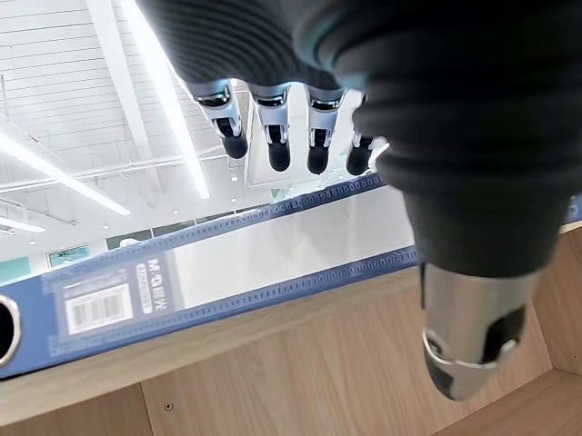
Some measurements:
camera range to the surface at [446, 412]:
468 millimetres
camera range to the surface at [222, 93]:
97 millimetres
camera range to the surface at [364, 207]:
102 millimetres
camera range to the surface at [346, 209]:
102 millimetres
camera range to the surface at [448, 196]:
57 millimetres
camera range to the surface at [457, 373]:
81 millimetres
